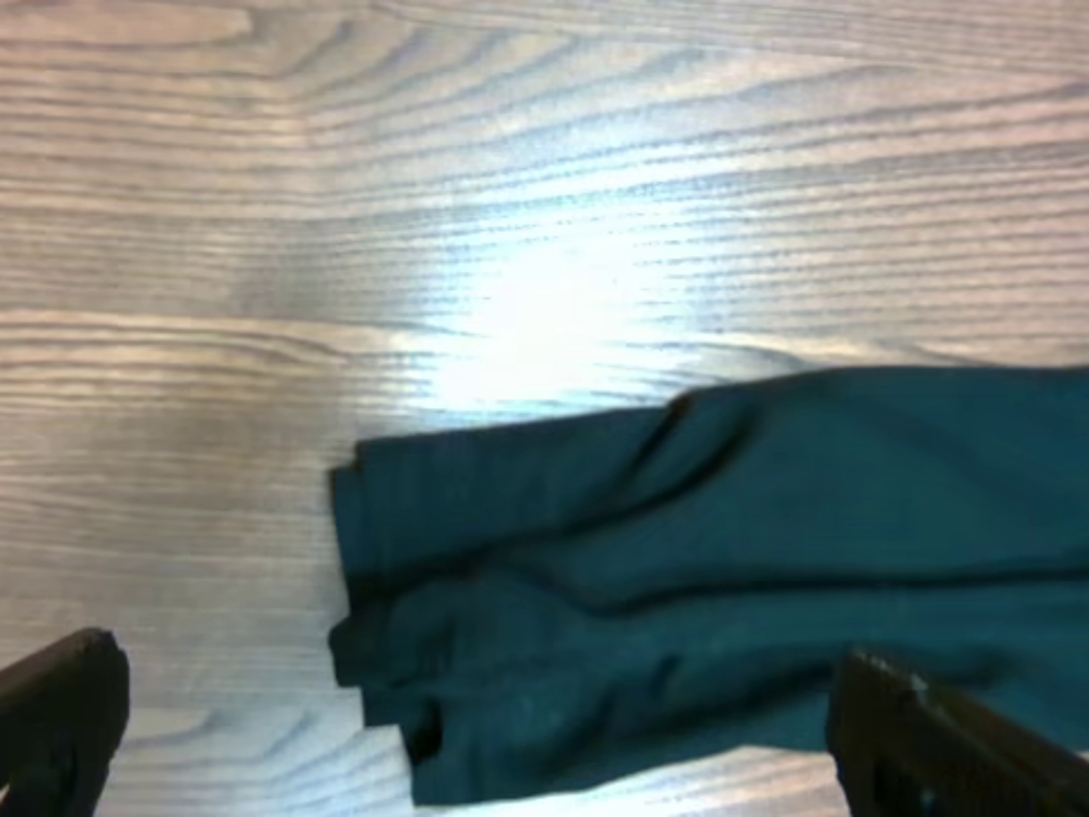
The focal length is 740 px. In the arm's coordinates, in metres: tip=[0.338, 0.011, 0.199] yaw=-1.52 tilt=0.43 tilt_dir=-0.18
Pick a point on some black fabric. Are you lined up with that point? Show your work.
Black fabric: pixel (625, 568)
Going straight down, the gripper lands at: (428, 472)
Error right in the picture ≈ 0.080 m
Error up in the picture ≈ -0.039 m
Picture right, in the arm's axes = (cos(yaw), sin(yaw)) = (cos(-1.52), sin(-1.52)) = (0.051, -0.999)
Picture up, in the arm's axes = (-sin(yaw), cos(yaw)) = (0.999, 0.051)
Move = error right × picture right + error up × picture up = 0.080 × (0.051, -0.999) + (-0.039) × (0.999, 0.051) = (-0.035, -0.082) m
New position = tip + move = (0.338, 0.011) + (-0.035, -0.082) = (0.303, -0.071) m
Length of the move = √((-0.035)² + (-0.082)²) = 0.089 m
Lined up (within 0.02 m)? 0.089 ≥ 0.02, so no
